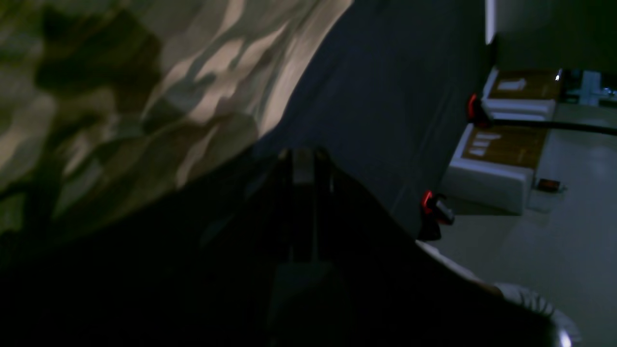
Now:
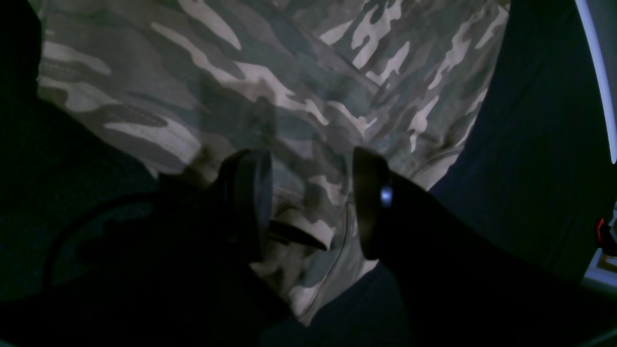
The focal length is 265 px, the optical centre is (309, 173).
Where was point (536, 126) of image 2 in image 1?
out of view
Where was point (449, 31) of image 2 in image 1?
out of view
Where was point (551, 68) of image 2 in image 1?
out of view
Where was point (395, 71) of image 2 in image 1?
out of view
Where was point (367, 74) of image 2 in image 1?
out of view
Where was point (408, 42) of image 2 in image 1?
out of view
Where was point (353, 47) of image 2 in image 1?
out of view
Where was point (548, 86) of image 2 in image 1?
out of view
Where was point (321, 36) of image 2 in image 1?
out of view
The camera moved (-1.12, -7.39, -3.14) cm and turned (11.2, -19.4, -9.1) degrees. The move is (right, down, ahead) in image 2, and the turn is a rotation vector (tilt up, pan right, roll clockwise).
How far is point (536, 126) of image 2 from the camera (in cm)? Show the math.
In image 1: out of view, so can't triangulate
Depth by eye ≈ 33.0 cm
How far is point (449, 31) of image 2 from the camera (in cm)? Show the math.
In image 1: out of view, so can't triangulate
Depth by eye ≈ 24.3 cm
